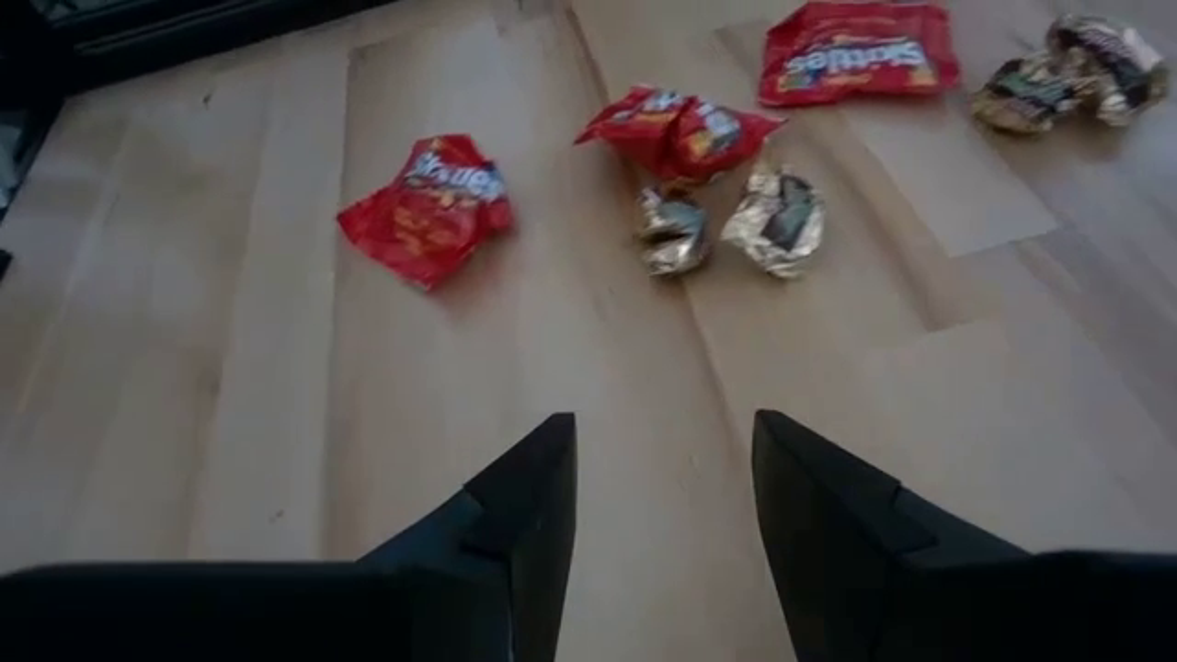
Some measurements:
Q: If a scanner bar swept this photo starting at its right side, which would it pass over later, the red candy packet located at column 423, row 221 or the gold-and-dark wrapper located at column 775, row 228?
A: the red candy packet
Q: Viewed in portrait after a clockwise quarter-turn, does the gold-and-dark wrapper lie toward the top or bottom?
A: bottom
